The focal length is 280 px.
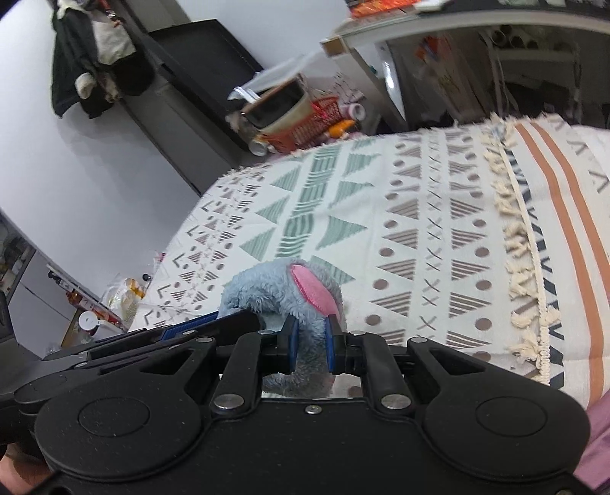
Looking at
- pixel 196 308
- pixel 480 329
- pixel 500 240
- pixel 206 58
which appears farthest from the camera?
pixel 206 58

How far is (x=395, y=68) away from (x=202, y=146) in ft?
3.526

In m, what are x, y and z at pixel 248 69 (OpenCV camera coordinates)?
(-0.231, -0.644, 0.844)

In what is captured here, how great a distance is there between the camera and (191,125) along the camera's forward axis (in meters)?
0.736

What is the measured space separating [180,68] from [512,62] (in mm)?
1008

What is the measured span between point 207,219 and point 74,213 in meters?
1.041

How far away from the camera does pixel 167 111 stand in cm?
121.8

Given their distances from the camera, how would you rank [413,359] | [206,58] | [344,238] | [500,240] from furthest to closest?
[206,58] → [344,238] → [500,240] → [413,359]

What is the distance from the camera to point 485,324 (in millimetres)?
240

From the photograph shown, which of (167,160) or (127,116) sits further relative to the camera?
(167,160)

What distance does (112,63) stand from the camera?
2.437ft

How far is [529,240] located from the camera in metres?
0.255

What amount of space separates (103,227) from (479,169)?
159.3 cm

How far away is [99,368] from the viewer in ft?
0.308

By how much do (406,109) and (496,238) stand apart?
24.67 inches

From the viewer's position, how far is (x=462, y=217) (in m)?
0.330

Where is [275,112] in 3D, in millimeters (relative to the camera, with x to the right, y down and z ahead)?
(-85, -316, 588)

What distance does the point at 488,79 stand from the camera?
56.8cm

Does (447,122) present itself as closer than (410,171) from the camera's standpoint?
No

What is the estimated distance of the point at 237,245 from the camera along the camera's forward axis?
0.531 m

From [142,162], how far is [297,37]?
1151 mm

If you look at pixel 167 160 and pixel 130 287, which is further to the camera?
pixel 167 160

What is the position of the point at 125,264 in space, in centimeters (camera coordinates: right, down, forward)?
(-102.1, 7.1, 130.9)
